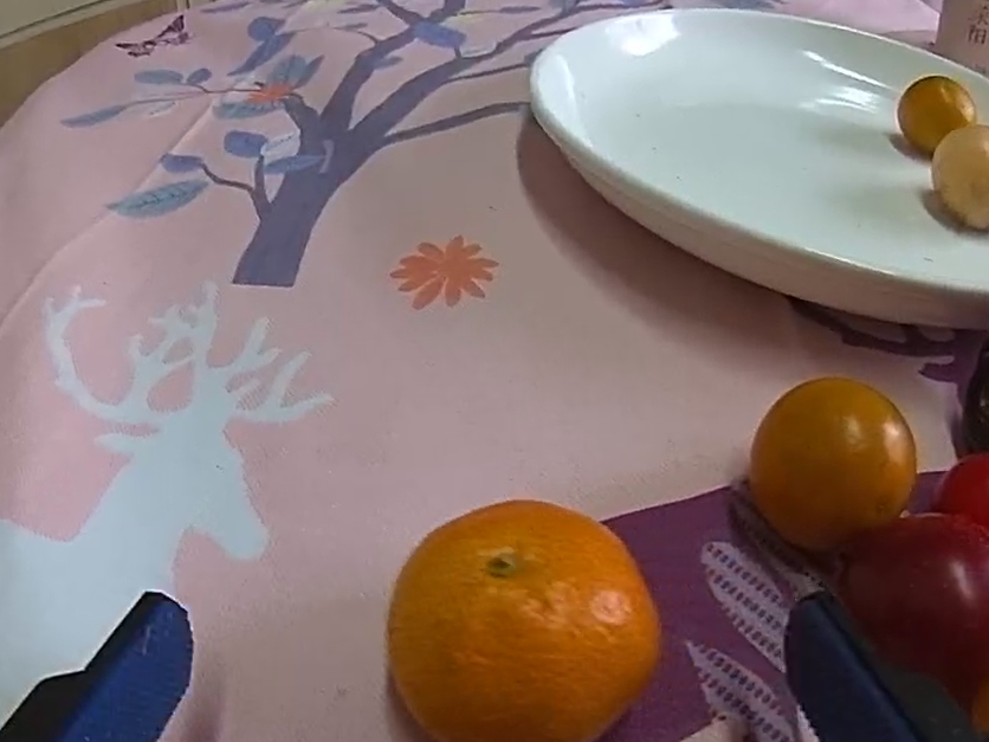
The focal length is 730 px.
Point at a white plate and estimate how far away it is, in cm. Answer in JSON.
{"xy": [743, 134], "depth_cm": 28.1}
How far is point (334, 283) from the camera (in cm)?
23.0
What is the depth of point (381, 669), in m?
0.139
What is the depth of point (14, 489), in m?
0.165
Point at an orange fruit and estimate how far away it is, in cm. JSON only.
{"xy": [519, 631], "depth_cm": 10.9}
